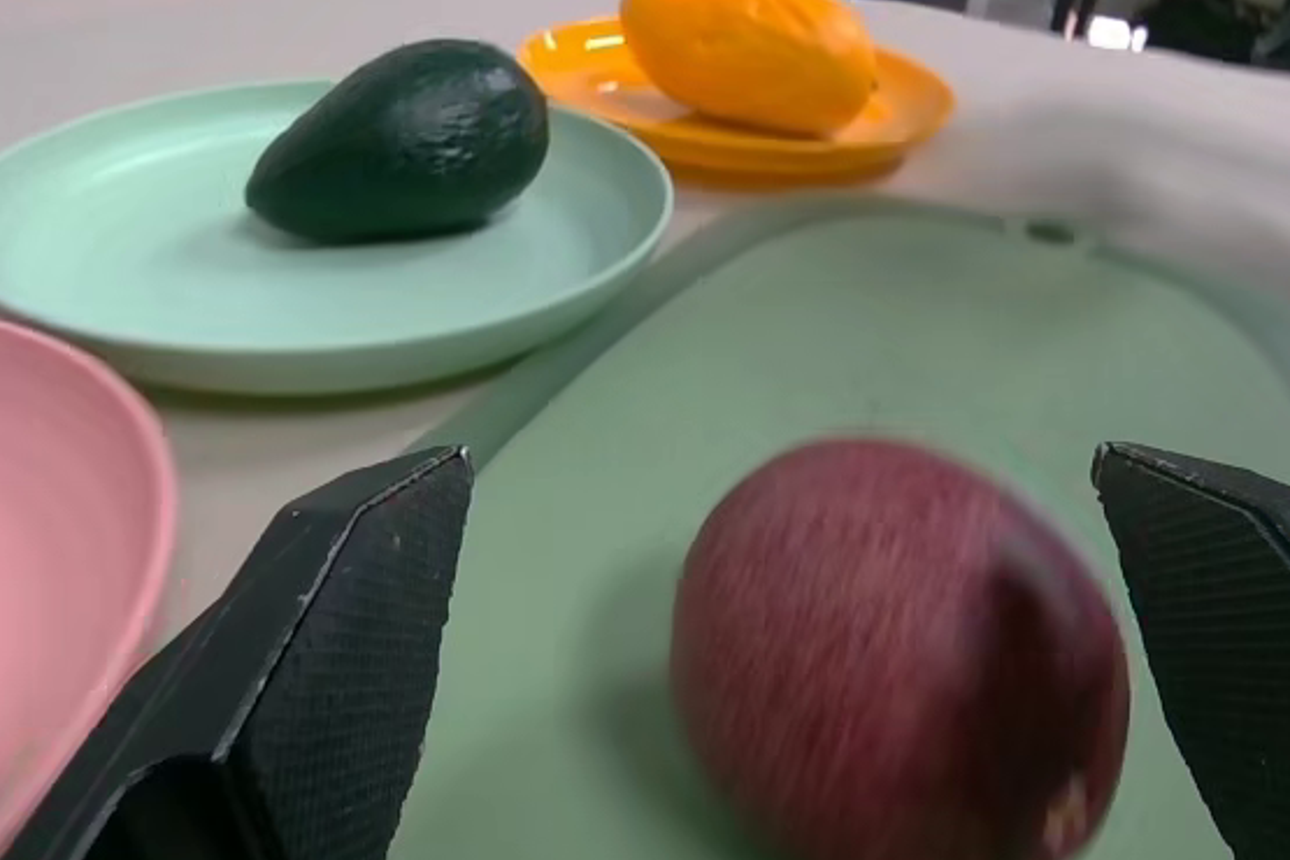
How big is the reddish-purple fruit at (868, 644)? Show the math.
True size: about 5.8 cm
Edges: (724, 500), (1076, 852)
Apparent size = sqrt((1076 - 724)^2 + (852 - 500)^2) = 498 px
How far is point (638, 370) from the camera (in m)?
0.229
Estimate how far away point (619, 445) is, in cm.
20.4
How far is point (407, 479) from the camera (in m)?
0.086
